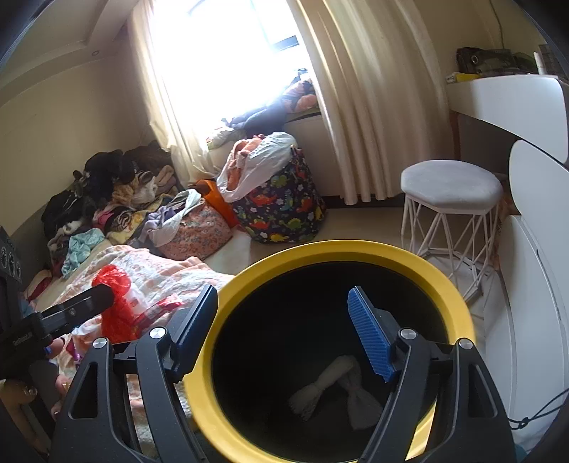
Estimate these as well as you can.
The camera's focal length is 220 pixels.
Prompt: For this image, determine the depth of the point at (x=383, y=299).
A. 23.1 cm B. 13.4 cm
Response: A

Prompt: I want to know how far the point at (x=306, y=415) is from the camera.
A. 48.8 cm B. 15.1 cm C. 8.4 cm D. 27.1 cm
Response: D

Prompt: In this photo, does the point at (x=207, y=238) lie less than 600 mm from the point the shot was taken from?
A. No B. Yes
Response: A

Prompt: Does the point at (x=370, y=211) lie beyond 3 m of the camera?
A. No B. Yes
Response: A

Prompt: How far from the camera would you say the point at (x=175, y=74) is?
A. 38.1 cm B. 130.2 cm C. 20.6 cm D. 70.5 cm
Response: B

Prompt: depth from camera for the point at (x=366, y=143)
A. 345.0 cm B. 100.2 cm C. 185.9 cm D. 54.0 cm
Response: B

